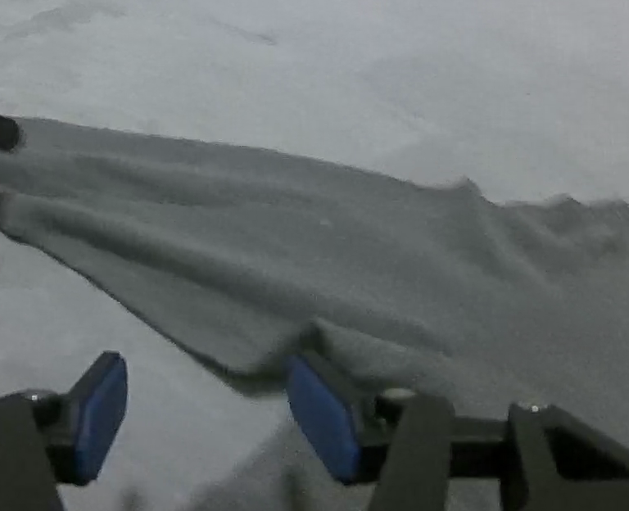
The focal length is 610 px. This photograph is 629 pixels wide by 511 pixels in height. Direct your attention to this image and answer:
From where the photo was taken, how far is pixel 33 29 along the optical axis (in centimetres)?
50.0

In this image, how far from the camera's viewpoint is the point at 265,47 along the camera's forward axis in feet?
1.389

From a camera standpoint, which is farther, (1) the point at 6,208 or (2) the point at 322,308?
(1) the point at 6,208

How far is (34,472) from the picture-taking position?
0.222 ft

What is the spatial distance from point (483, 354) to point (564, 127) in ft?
0.585

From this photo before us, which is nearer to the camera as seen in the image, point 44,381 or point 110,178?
point 44,381

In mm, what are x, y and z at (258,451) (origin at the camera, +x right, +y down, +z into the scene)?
(-18, 67, 198)

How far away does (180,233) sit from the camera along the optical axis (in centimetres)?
27.7

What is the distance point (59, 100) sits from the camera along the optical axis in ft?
1.283

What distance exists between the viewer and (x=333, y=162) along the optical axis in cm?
31.4

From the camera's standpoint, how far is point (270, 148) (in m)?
0.327

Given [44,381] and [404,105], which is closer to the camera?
[44,381]

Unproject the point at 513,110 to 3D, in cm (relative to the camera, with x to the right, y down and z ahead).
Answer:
(12.2, -8.5, 34.6)

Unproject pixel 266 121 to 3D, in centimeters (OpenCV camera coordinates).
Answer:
(-2.7, -7.8, 34.9)

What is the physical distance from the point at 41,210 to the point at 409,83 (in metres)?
0.237

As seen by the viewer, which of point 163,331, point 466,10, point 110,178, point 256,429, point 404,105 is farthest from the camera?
point 466,10

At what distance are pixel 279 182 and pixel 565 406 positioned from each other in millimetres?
172

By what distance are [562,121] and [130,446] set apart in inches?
11.41

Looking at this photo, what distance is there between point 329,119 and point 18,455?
301 mm

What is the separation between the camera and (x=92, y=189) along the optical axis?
30.7 cm

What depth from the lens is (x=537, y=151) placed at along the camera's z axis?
31.6 centimetres

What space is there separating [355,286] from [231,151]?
0.121 metres

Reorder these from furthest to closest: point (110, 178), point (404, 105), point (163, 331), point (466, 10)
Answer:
point (466, 10) → point (404, 105) → point (110, 178) → point (163, 331)
